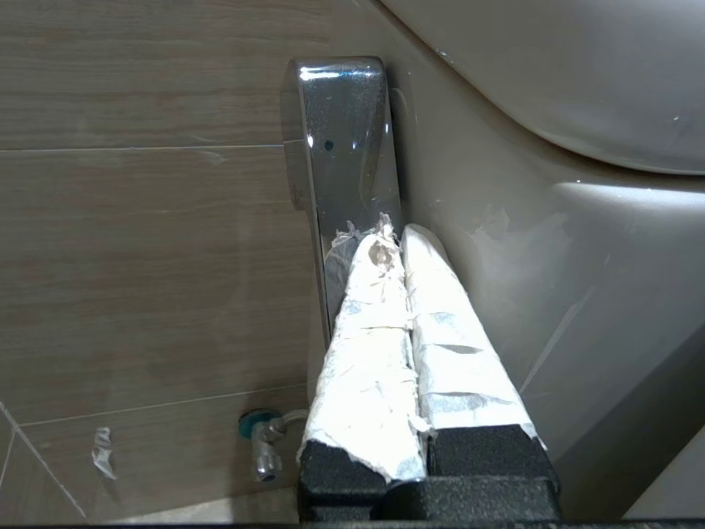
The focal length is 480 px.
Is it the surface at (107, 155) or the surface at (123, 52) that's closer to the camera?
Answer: The surface at (123, 52).
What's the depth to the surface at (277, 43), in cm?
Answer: 30.3 centimeters.
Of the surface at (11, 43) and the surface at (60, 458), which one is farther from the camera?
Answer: The surface at (60, 458).
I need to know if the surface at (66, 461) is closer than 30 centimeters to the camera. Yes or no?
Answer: No.
